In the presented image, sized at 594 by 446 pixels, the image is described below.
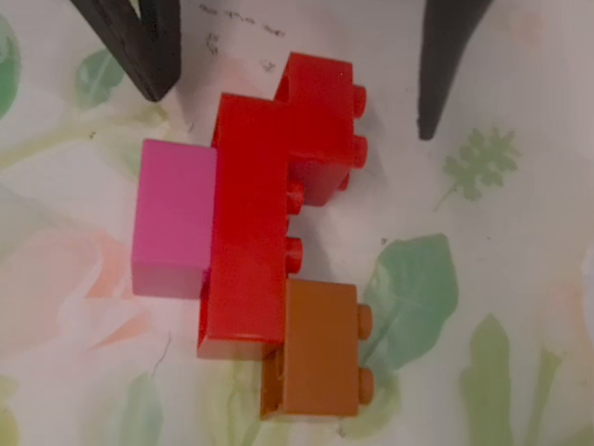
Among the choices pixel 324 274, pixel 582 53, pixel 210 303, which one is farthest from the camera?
pixel 582 53

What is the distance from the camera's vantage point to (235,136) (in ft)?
0.510

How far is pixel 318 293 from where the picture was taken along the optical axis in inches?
5.89

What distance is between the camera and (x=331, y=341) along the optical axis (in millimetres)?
147

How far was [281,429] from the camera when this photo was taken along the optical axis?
0.168m

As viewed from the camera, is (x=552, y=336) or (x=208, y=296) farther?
(x=552, y=336)

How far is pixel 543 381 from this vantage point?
0.192 meters

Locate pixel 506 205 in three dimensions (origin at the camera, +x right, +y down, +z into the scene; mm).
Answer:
(76, -5, 210)

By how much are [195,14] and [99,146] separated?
0.183ft

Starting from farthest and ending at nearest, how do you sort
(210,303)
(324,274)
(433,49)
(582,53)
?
1. (582,53)
2. (324,274)
3. (210,303)
4. (433,49)

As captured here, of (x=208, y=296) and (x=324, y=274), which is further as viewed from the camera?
(x=324, y=274)

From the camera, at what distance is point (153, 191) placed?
147mm

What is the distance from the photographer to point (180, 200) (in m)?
0.148

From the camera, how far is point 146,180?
0.147 m

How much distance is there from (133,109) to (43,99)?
26 mm

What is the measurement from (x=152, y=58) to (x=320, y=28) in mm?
73

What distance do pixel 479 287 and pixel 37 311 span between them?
138 millimetres

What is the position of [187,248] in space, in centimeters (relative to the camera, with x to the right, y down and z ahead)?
(-2.7, 0.6, 14.5)

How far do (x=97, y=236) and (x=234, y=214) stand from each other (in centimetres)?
4.8

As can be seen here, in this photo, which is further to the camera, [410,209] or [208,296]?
[410,209]

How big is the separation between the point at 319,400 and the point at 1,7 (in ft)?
0.486

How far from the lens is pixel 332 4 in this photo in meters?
0.218

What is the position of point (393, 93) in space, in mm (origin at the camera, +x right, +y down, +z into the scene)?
(35, -43, 213)
